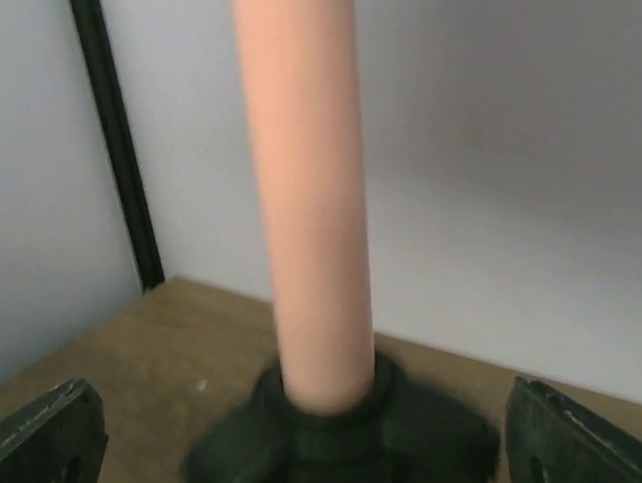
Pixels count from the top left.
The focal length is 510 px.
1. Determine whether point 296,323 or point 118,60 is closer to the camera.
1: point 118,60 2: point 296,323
2
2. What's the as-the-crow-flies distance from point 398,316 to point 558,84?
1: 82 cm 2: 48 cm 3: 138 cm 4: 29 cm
4
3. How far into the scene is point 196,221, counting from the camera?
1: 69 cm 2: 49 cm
1
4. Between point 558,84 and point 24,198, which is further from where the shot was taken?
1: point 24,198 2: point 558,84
1
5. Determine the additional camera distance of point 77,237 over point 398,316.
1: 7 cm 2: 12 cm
2
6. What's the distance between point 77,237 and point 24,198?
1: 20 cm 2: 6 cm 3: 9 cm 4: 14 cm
3
